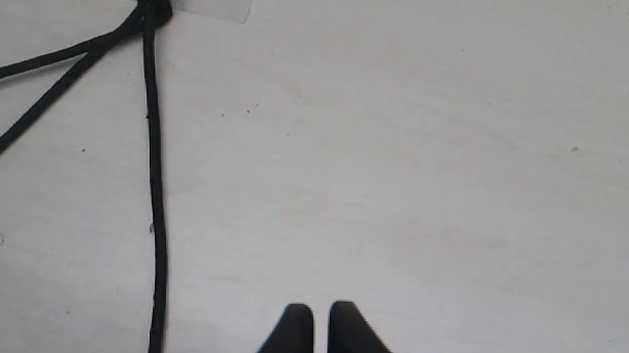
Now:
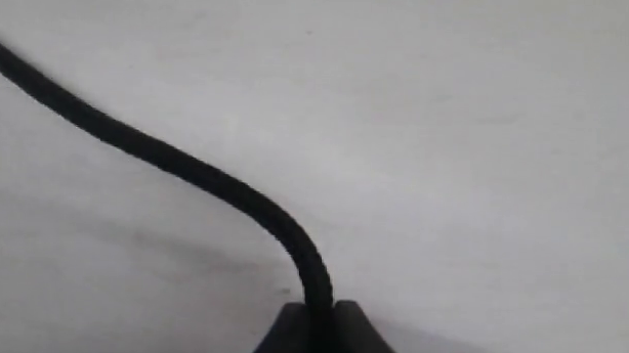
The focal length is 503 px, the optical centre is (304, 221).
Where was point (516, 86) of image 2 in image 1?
[501, 220]
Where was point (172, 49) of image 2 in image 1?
[287, 206]
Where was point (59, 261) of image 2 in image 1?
[218, 320]
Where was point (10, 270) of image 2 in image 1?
[192, 324]
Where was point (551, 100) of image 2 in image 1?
[528, 228]
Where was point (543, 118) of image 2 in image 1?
[523, 239]
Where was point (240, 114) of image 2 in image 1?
[323, 238]
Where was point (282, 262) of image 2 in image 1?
hidden
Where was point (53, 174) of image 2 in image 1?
[220, 271]
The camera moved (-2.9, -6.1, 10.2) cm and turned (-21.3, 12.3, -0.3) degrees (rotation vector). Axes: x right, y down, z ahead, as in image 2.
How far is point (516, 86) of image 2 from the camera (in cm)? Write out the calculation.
Same point in image 1: (501, 220)
Lens distortion: small
Without the rotation = (501, 220) rotated by (21.3, -12.3, 0.3) degrees = (393, 30)
Disparity in x = 393 - 516 = -123 px
Pixels from centre = 393 - 304 = 89 px
Depth = (focal length · move right - pixels from centre · move ahead) / disparity = (503 · (-2.9) - 89 · 10.2) / (-123) = (-1458.7 - 907.8) / (-123) = -2366.5 / (-123) = 19.2 cm
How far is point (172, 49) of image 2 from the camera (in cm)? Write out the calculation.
Same point in image 1: (287, 206)
Lens distortion: small
Without the rotation = (287, 206) rotated by (21.3, -12.3, 0.3) degrees = (169, 2)
Disparity in y = 2 - 49 = -47 px
Pixels from centre = 2 - 221 = -219 px
Depth = (focal length · move down - pixels from centre · move ahead) / disparity = (503 · (-6.1) - (-219) · 10.2) / (-47) = (-3068.3 - (-2233.8)) / (-47) = -834.5 / (-47) = 17.8 cm
